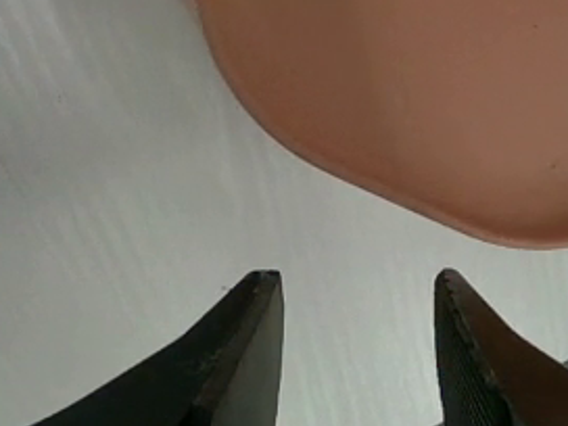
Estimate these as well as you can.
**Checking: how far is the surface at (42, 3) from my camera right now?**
The depth of the surface at (42, 3) is 17.2 cm.

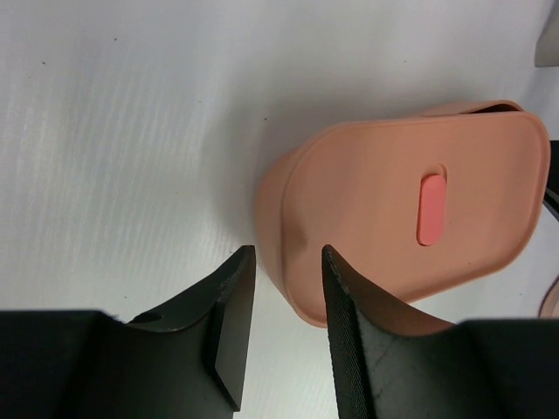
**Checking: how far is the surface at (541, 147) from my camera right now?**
The depth of the surface at (541, 147) is 20.4 cm.

